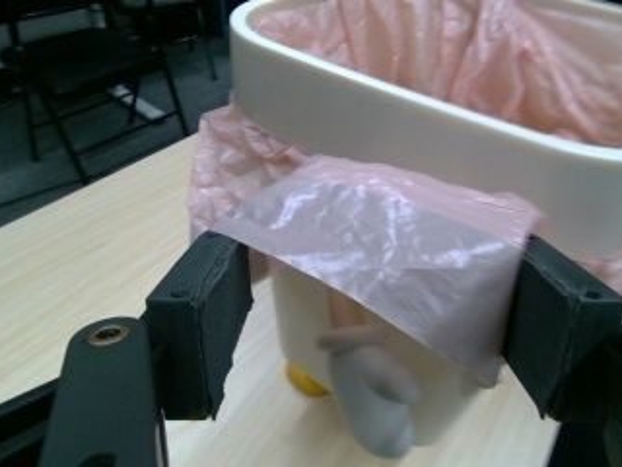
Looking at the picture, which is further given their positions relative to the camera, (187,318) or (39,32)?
(39,32)

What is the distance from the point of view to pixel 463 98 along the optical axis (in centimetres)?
23.0

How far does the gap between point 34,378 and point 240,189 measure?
326 mm

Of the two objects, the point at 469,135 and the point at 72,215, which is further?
the point at 72,215

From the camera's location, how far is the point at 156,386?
0.197 feet

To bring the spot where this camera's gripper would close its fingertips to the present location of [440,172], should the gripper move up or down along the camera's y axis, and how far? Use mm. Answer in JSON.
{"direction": "up", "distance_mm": 24}

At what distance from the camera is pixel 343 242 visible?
0.090 metres

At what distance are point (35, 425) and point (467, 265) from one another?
7.8cm

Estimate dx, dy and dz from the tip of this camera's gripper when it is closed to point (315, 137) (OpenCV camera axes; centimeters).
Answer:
(-1.4, -4.0, 3.5)

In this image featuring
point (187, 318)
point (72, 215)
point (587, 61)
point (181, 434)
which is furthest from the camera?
point (72, 215)

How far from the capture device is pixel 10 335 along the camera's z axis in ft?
1.322

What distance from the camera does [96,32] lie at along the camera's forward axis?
61.91 inches

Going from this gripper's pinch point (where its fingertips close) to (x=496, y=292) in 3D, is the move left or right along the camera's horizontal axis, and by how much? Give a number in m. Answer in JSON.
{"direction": "right", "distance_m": 0.023}

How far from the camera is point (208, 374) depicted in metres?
0.075

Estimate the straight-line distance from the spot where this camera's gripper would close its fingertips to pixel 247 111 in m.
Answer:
0.087

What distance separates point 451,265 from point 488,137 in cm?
3.5

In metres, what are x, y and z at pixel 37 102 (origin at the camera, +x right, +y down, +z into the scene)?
(-1.155, -0.556, 1.820)

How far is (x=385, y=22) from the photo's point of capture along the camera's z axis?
9.59 inches

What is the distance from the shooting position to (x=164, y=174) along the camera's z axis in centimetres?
59.9

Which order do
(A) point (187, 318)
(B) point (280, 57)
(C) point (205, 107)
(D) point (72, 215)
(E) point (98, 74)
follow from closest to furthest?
(A) point (187, 318) → (B) point (280, 57) → (D) point (72, 215) → (E) point (98, 74) → (C) point (205, 107)

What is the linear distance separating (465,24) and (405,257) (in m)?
0.219

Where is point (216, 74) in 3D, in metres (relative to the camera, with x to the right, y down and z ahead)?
(-0.507, -0.857, 2.295)

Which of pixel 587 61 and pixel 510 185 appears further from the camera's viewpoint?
pixel 587 61

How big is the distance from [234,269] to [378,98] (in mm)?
62

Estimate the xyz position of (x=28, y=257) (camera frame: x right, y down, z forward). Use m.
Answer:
(-0.312, 0.027, 0.476)

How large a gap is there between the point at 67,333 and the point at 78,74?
46.05 inches

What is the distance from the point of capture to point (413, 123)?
0.111 m
